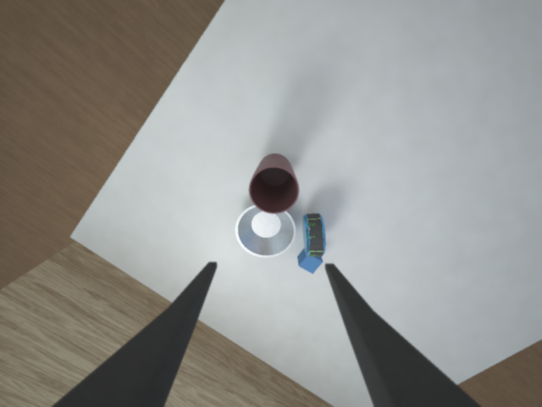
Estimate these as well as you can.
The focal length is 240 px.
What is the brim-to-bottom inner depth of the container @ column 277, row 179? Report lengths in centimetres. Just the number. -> 12.7
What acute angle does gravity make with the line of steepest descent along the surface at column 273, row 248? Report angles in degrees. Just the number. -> 39
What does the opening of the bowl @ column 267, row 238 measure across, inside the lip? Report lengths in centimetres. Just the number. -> 11.4
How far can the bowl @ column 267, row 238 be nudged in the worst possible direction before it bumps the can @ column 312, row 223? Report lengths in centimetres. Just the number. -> 1.7
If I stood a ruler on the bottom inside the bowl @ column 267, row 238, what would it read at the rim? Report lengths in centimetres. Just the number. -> 3.2
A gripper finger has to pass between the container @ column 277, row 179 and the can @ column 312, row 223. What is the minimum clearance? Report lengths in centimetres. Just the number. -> 6.5
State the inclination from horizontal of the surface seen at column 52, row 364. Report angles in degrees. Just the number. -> 90
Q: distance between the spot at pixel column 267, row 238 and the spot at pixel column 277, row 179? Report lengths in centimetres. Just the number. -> 13.5
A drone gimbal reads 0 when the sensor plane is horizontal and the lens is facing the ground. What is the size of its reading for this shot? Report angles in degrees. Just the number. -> 21
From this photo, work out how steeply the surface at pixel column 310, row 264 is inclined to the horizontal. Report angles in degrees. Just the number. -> 0
